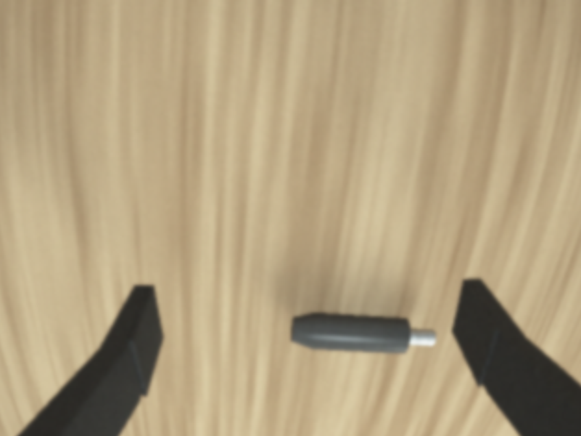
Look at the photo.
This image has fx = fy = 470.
How far does the plug at (358,333) lie from the point of view of this shot? (Unit: cm) No need to be exact. Leave out the unit. Answer: 14
How far is the surface at (15,102) from me, looking through this camera? (Unit: cm) No need to be exact. Leave out the unit. Answer: 12
Given the surface at (426,263) and the surface at (10,36), return the one closer to the camera. Answer: surface at (10,36)
